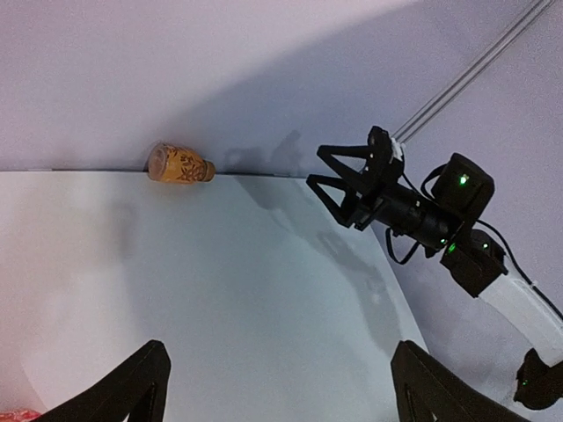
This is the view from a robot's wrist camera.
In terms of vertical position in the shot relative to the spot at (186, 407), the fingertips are further up.
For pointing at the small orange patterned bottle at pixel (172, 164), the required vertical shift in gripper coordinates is down.
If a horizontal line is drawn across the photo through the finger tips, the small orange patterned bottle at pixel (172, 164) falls above it.
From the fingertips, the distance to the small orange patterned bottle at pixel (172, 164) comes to 42.4cm.
